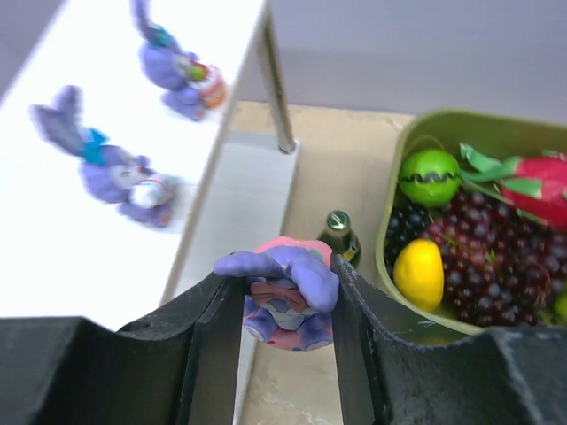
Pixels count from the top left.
Tell me the distance from the viewpoint to the spot at (x=163, y=99).

26.5cm

Do you see a green bottle anywhere? Write 1 for yes and 0 for no.

1

Need depth of the purple bunny at pixel (x=287, y=305) from the camera. If something is missing from the image, reply "n/a".

15.2cm

Give the pixel coordinates of the fruit bin. If something is missing from the image, reply "n/a".

(x=394, y=177)

Is the spot at (x=115, y=193) nearer than 13cm to the camera or not? Write 1 for yes and 0 for no.

0

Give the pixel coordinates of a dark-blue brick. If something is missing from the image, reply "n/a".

n/a

